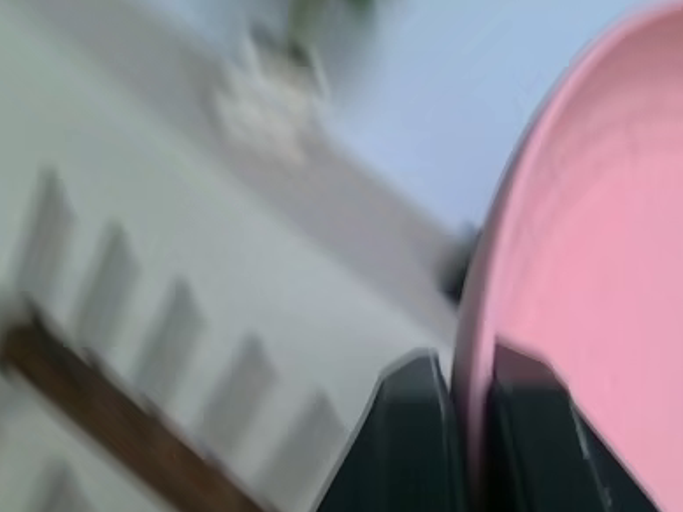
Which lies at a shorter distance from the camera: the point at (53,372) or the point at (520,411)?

the point at (520,411)

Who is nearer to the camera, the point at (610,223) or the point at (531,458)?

the point at (531,458)

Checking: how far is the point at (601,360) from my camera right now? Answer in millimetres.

~123 millimeters

